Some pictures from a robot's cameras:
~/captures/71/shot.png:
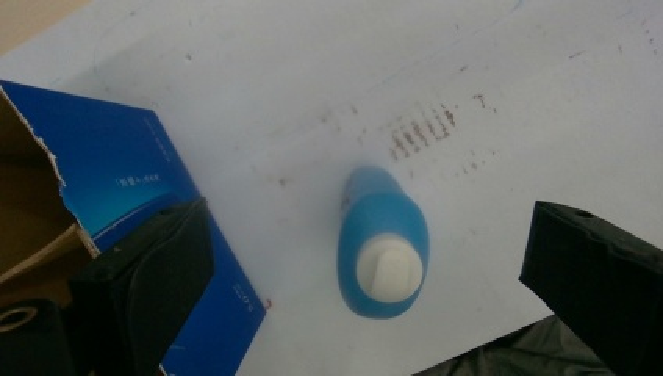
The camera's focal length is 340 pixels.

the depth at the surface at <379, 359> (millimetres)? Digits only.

372

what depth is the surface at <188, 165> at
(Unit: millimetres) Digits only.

351

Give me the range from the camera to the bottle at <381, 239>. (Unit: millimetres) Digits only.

167

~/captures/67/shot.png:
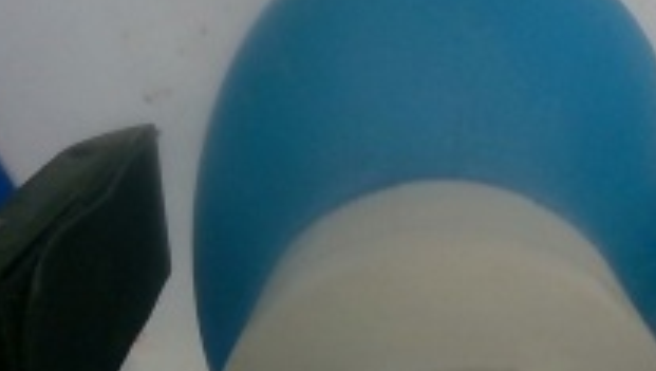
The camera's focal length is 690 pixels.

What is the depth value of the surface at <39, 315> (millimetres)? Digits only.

71

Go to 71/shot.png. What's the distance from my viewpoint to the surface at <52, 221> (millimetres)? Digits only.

290

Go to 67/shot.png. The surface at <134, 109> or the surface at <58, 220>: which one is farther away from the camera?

surface at <134, 109>

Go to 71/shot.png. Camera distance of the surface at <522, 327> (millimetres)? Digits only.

362

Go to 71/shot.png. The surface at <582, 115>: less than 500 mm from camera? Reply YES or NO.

YES.

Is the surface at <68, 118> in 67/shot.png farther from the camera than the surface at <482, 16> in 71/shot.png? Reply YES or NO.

NO.

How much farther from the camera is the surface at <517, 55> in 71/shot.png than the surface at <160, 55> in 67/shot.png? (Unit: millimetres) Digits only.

93

